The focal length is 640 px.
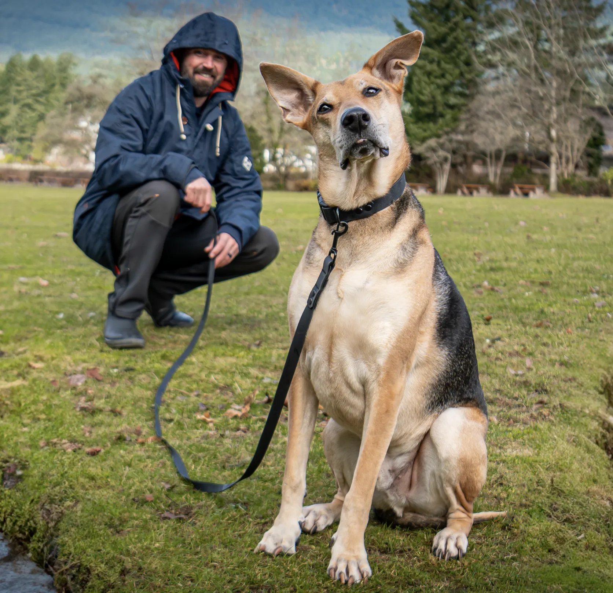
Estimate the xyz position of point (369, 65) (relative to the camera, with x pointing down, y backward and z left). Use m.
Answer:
(-1.13, -3.13, -0.31)

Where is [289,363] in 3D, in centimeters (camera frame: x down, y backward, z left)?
(30, -282, 8)

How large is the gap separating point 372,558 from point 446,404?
0.77m

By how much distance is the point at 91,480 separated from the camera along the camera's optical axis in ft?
11.3

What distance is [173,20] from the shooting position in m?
41.5

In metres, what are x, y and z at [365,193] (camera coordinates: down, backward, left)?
(-0.48, -2.98, -0.28)

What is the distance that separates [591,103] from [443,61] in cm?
1085

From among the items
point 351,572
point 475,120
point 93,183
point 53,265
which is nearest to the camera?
point 351,572

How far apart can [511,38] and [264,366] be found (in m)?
43.6

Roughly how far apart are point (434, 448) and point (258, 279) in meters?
6.96

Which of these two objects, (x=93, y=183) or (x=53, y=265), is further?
(x=53, y=265)

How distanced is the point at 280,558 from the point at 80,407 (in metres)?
2.24

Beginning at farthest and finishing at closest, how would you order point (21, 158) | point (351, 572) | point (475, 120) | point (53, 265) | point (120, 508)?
1. point (21, 158)
2. point (475, 120)
3. point (53, 265)
4. point (120, 508)
5. point (351, 572)

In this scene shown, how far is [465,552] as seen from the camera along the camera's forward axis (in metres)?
2.84

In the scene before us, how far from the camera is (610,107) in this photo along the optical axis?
42812 mm

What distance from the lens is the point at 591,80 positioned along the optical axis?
39.4 m

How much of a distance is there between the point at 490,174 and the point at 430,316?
50.4 metres

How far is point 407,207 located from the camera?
3.03m

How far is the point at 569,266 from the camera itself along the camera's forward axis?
9.98m

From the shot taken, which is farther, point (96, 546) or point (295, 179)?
point (295, 179)

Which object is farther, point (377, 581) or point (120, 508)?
point (120, 508)

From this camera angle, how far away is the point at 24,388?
4754mm

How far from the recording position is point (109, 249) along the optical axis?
5.91m
